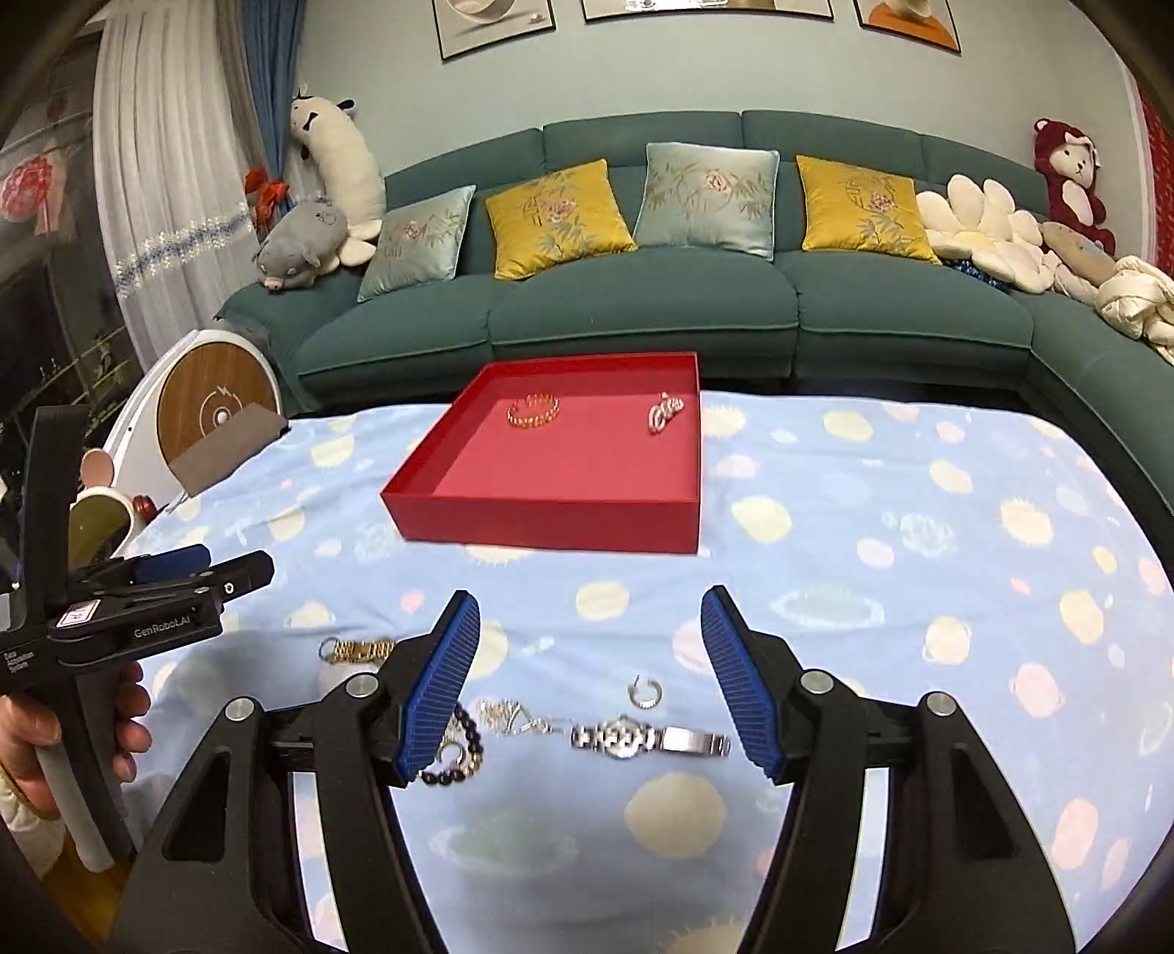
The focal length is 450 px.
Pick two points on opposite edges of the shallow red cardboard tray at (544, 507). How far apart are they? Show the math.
Actual size: about 25.3 cm
Edges: (415, 447), (701, 453)
Size in the image = sqrt((701 - 415)^2 + (453 - 447)^2) = 286 px
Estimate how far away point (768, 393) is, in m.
1.06
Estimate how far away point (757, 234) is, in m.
1.06
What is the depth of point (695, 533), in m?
0.28
